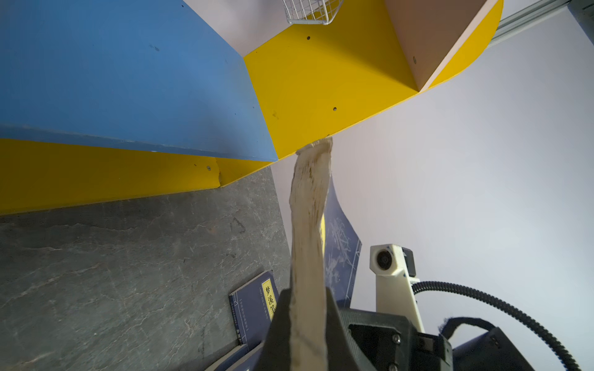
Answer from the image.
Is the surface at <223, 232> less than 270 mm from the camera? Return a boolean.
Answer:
False
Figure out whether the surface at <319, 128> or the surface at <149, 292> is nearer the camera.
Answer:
The surface at <149, 292>.
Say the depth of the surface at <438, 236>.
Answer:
About 582 mm.
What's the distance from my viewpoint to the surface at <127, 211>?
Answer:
About 261 mm.
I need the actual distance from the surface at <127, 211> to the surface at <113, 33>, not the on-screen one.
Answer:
About 190 mm.
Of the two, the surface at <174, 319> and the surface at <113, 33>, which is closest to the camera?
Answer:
The surface at <113, 33>.
